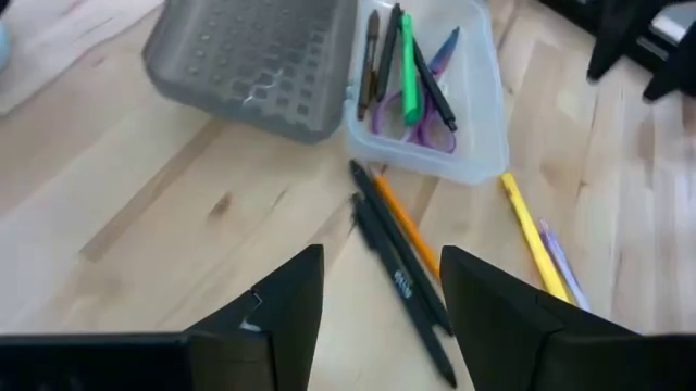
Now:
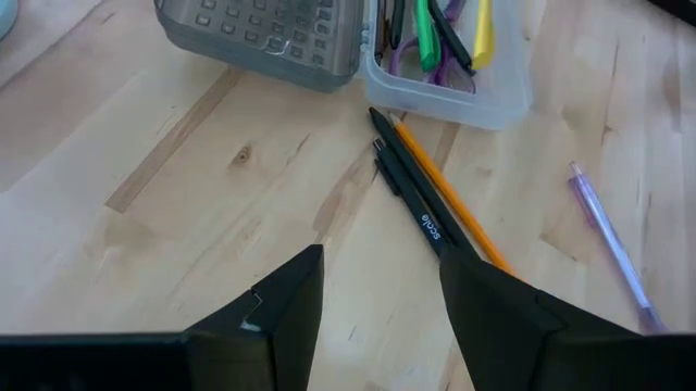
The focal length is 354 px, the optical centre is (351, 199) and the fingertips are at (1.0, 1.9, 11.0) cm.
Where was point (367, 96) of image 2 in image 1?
[348, 149]
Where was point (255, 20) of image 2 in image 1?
[244, 69]
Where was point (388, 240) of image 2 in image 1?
[361, 295]
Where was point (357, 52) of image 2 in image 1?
[340, 107]
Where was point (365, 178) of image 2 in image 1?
[342, 230]
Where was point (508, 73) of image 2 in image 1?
[488, 130]
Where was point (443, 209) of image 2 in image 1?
[416, 265]
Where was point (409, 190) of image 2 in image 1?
[384, 245]
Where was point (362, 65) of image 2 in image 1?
[344, 121]
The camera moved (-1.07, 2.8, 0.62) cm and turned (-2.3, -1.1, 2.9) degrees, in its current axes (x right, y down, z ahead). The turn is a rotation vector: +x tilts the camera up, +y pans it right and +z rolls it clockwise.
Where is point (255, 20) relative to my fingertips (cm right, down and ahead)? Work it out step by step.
Same point in image 1: (244, 69)
Lens distortion: small
With the camera's turn undone = (244, 69) rotated by (2.3, 1.1, -2.9) degrees = (243, 59)
Disparity in y = 59 - 20 = 39 px
Pixels from centre = 59 - 199 = -140 px
Depth = (focal length * move down - pixels from centre * move ahead) / disparity = (354 * 2.8 - (-140) * 0.62) / 39 = (991.2 - (-86.8)) / 39 = 1078 / 39 = 27.6 cm
Right of the camera ≈ -7.6 cm
Down from the camera ≈ -14.1 cm
From the fingertips = (right, down, depth) - fingertips = (-7.6, -14.1, 27.6) - (1.0, 1.9, 11.0) = (-8.6, -16.0, 16.6) cm
Between the fingers? no
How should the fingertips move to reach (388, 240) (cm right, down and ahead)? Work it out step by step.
Same point in image 1: (361, 295)
Lens distortion: small
With the camera's turn undone = (361, 295) rotated by (2.3, 1.1, -2.9) degrees = (372, 279)
Disparity in y = 279 - 240 = 39 px
Pixels from centre = 279 - 199 = 80 px
Depth = (focal length * move down - pixels from centre * move ahead) / disparity = (354 * 2.8 - 80 * 0.62) / 39 = (991.2 - 49.6) / 39 = 941.6 / 39 = 24.1 cm
Right of the camera = (x - centre x) * depth / focal length = (388 - 351) * 24.1 / 354 = 2.5 cm
Down from the camera = (y - centre y) * depth / focal length = (240 - 199) * 24.1 / 354 = 2.8 cm
From the fingertips = (right, down, depth) - fingertips = (2.5, 2.8, 24.1) - (1.0, 1.9, 11.0) = (1.5, 0.9, 13.1) cm
Between the fingers? no
